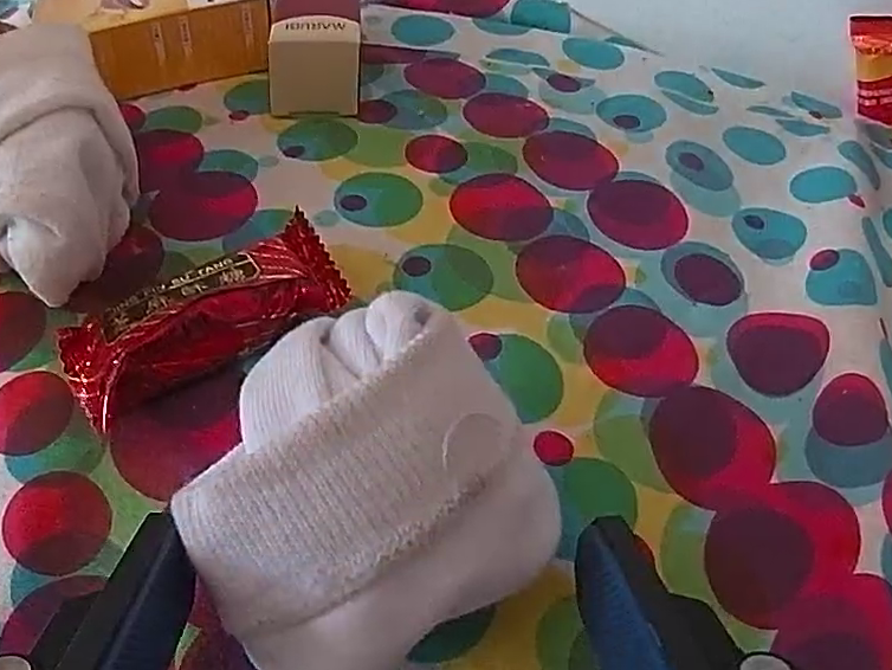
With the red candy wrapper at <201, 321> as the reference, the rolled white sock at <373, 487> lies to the right in the picture.
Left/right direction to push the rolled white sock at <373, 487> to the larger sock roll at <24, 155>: left.
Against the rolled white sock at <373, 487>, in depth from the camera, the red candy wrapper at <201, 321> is farther.
